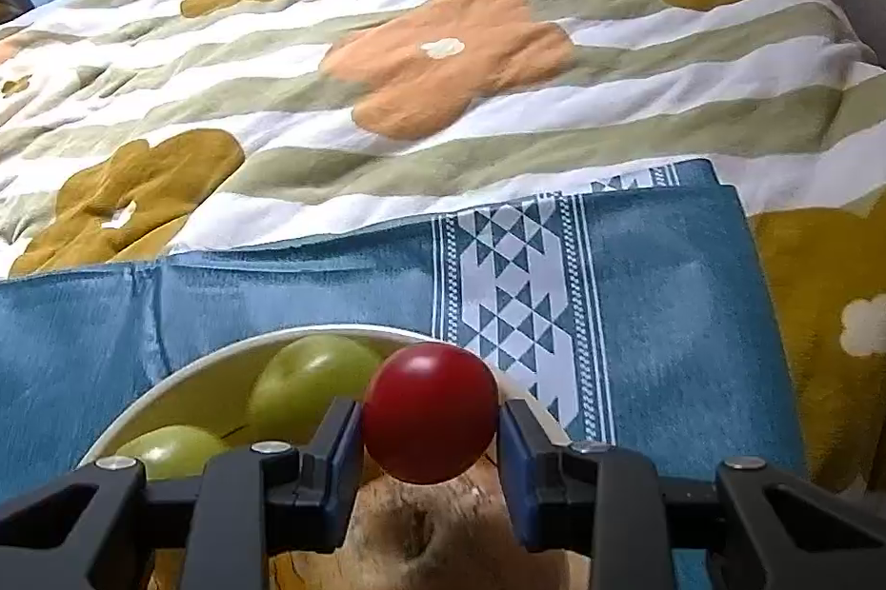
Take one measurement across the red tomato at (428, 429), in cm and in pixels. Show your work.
Actual size ≈ 2.9 cm
Edge pixels: (423, 485), (437, 342)
Size in pixels = √((437 - 423)² + (485 - 342)²) = 144 px
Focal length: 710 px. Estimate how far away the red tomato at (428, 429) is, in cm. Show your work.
Distance = focal length · actual size / size in pixels = 710 · 2.9 / 144 = 14.3 cm
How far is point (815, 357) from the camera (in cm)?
43.5
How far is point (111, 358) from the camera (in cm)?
32.2
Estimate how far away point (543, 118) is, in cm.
68.4
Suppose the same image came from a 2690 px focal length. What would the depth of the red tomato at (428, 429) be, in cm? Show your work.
Distance = focal length · actual size / size in pixels = 2690 · 2.9 / 144 = 54.2 cm
